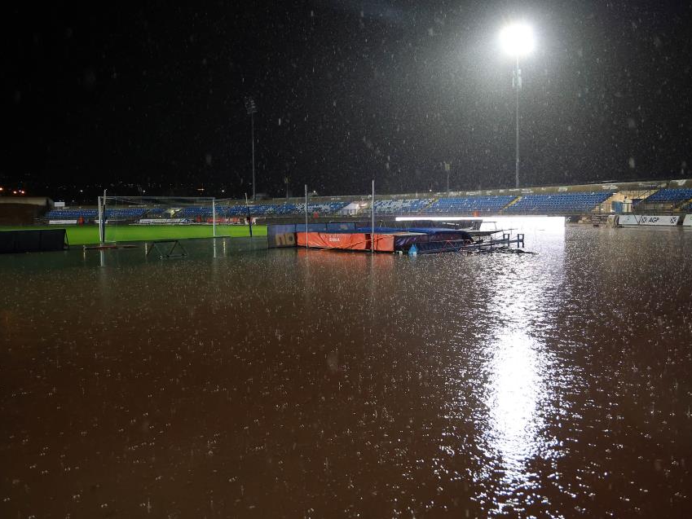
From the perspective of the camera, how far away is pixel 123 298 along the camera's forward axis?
999 centimetres

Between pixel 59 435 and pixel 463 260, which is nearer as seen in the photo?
pixel 59 435

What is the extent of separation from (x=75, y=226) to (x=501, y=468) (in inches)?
2022

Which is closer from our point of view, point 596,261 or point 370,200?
point 596,261

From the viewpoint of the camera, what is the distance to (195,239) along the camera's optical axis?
3187cm

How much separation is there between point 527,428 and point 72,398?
404 centimetres

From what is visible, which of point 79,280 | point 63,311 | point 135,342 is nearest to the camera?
point 135,342

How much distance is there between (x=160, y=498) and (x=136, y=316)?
5806 millimetres

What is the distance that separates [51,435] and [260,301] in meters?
5.81

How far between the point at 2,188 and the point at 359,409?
82.7 meters

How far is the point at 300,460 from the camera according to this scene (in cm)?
342

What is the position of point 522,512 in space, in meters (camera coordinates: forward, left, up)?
(2.89, -1.01, -1.45)

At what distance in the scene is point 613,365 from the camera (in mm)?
5598

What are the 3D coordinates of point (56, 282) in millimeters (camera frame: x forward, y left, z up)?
(12493, 7332, -579)

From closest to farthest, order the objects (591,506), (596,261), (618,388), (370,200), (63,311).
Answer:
1. (591,506)
2. (618,388)
3. (63,311)
4. (596,261)
5. (370,200)

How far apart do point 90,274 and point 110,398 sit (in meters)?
10.8

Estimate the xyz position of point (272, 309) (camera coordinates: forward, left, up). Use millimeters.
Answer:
(8757, 1290, -873)

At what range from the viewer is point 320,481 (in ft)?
10.4

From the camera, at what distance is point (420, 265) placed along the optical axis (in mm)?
15631

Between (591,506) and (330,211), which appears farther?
(330,211)

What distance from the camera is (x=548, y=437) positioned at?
3.82m

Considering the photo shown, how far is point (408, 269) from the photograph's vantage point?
14586 millimetres

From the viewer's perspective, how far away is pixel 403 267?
15.1m
